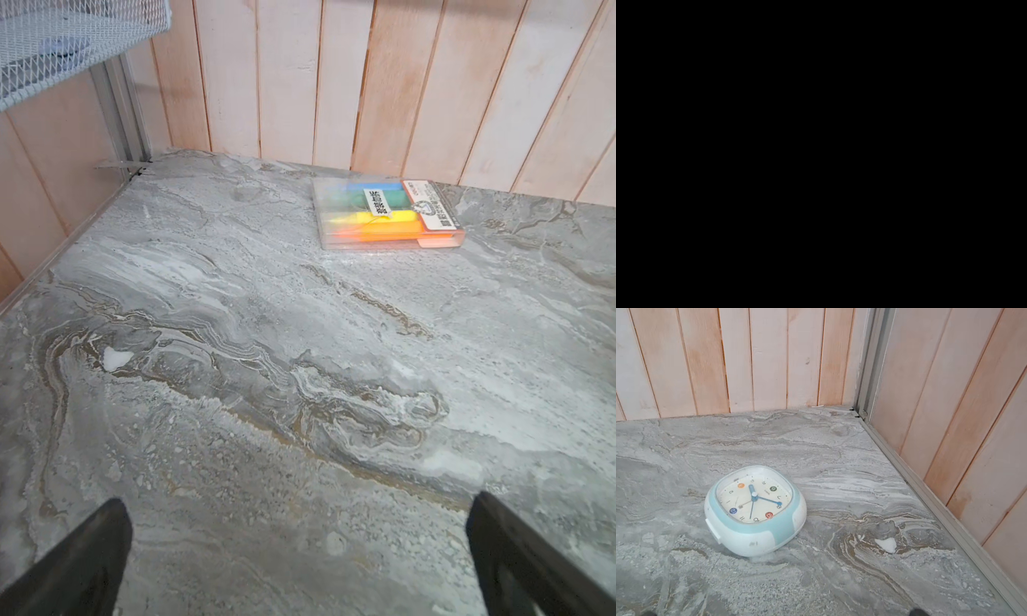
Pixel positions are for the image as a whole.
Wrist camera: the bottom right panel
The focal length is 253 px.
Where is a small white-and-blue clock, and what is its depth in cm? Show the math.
Location: (755, 509)
Endpoints: (719, 543), (788, 480)
Size in the image = √((788 − 719)² + (543 − 480)²) = 93 px
Real size ≈ 9.6 cm
Depth = focal length × real size ÷ size in the image = 253 × 9.6 ÷ 93 = 26.1 cm
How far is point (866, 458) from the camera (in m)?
0.381
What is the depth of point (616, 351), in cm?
42.8
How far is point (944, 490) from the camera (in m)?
0.360
